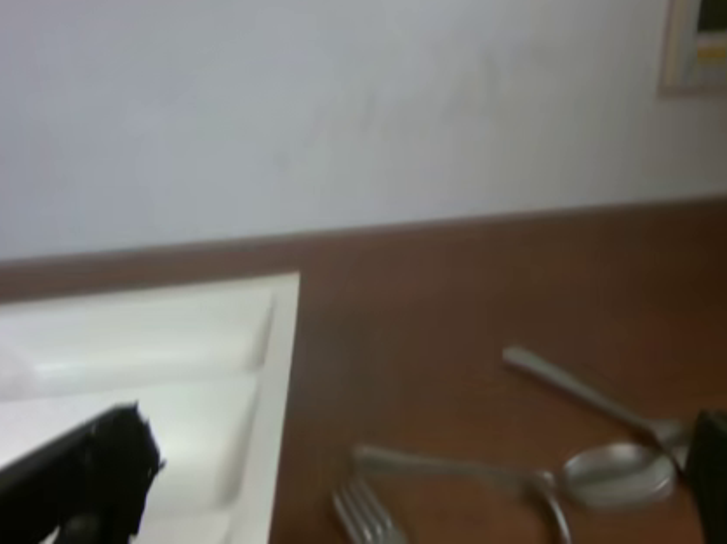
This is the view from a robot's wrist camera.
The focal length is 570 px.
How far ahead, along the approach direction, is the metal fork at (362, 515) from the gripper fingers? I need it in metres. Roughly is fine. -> 0.16
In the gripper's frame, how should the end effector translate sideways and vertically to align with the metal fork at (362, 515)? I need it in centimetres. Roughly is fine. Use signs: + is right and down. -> (-3, 22)
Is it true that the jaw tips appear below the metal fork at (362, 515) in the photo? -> no
